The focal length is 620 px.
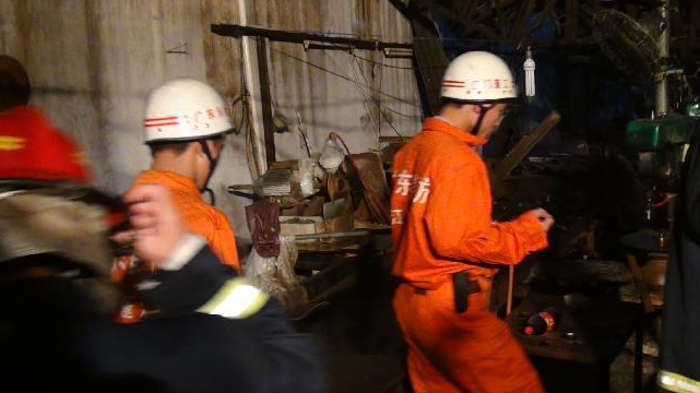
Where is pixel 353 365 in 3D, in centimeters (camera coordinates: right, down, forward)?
(2, 94, 345)

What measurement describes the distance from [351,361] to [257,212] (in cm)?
227

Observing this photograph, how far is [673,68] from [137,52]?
5658 mm

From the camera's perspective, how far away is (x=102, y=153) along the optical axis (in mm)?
6699

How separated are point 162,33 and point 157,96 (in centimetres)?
489

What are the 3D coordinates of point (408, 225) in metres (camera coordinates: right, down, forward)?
(0.30, 0.15, 3.19)

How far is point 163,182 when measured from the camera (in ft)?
8.70

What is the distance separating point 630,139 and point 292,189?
3.97 meters

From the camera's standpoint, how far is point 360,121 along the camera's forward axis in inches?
452

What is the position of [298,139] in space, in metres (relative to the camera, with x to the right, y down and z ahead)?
(-0.80, -0.89, 9.74)

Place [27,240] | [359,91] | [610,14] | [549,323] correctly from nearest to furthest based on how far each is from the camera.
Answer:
[27,240]
[549,323]
[610,14]
[359,91]

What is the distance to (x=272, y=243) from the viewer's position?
5356mm

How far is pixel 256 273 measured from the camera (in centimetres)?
517

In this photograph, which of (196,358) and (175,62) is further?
(175,62)

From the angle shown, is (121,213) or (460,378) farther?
(460,378)

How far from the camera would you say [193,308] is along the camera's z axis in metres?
1.35

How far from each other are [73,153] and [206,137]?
1759 mm

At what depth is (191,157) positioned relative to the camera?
2.79 meters

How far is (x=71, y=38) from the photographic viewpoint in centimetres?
638

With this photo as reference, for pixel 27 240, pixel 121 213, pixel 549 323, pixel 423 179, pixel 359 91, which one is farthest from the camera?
pixel 359 91

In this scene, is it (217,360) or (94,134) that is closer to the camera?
(217,360)

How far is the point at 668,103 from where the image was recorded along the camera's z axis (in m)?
5.83

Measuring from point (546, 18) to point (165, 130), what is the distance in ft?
35.2
